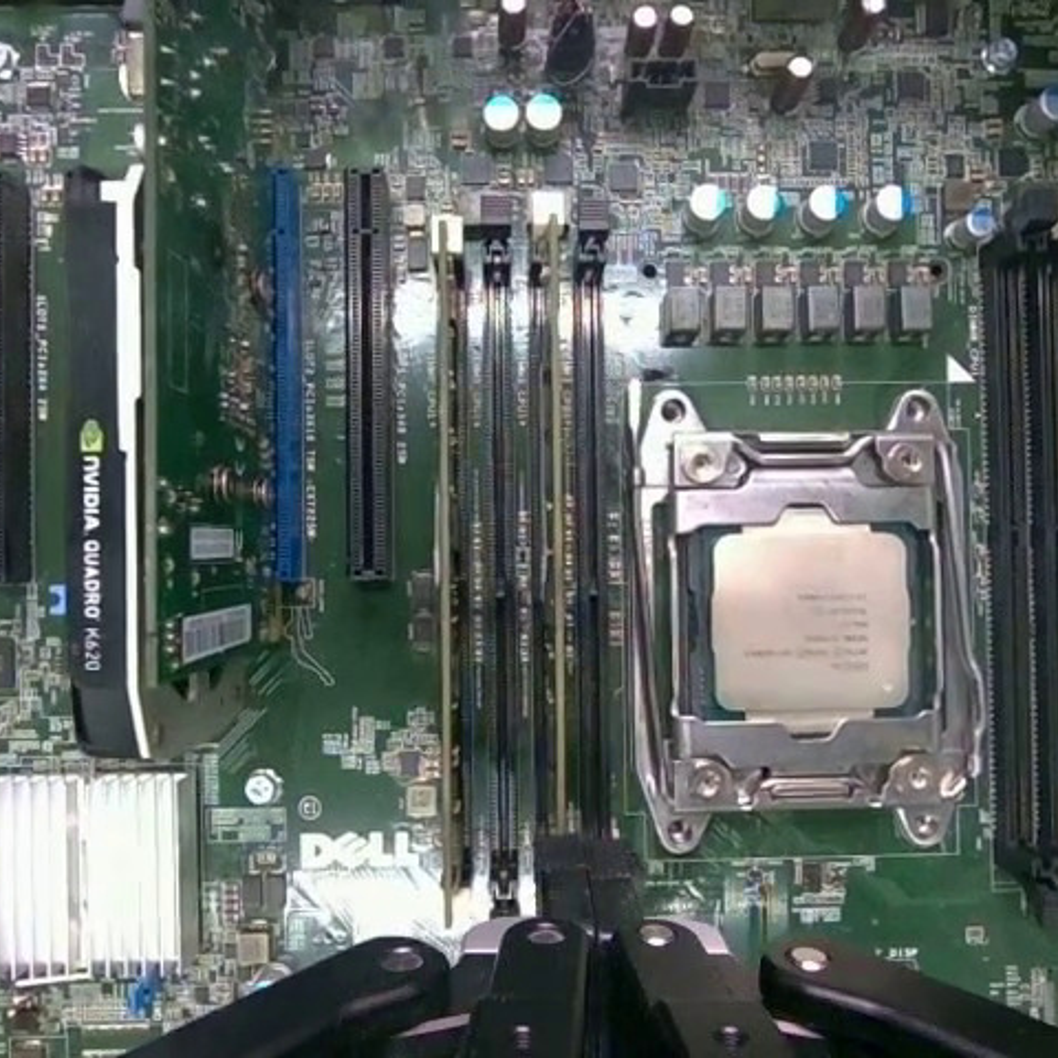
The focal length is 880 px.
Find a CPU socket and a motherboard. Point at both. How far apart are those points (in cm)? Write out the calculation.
CPU socket: at (803, 655), depth: about 19.0 cm
Motherboard: at (415, 441), depth: about 19.6 cm
Offset across the image: about 9.7 cm
Depth offset = 19.6 - 19.0 = 0.6 cm
Total distance = sqrt(offset across the image^2 + depth offset^2) = sqrt(9.7^2 + 0.6^2) = 9.7 cm
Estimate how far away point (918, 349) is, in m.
0.198
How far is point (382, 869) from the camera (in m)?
0.195
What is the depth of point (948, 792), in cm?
19.1
